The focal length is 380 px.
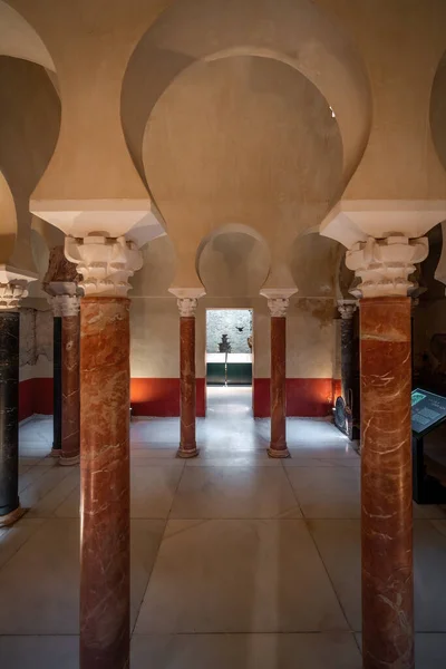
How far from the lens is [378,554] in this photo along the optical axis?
260cm

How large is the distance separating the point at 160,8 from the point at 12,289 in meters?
3.88

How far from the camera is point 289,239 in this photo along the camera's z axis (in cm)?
703

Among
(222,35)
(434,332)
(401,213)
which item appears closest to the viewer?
(401,213)

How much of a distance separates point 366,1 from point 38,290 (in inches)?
427

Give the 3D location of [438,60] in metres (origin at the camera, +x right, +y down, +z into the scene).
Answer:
(1.39, -1.77, 2.46)

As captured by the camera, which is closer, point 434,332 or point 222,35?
point 222,35

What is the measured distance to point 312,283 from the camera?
11070 millimetres

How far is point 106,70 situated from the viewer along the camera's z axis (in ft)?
8.07

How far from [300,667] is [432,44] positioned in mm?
4544

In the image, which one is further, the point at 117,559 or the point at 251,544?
the point at 251,544

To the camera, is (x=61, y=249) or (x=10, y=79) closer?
(x=10, y=79)

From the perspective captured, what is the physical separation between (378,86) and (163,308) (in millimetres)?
9264

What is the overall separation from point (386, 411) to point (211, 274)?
29.4 feet

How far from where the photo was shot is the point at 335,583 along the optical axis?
3.90 meters

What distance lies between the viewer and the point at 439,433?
937cm

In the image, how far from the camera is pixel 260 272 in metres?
11.0

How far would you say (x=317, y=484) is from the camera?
639 centimetres

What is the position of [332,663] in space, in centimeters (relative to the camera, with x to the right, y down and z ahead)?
(86, 257, 297)

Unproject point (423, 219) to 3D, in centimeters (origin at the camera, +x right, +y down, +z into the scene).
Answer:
(132, -76, 251)

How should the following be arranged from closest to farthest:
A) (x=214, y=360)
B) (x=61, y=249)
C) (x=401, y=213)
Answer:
1. (x=401, y=213)
2. (x=61, y=249)
3. (x=214, y=360)

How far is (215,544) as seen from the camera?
183 inches

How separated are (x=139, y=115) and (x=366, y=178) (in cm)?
172
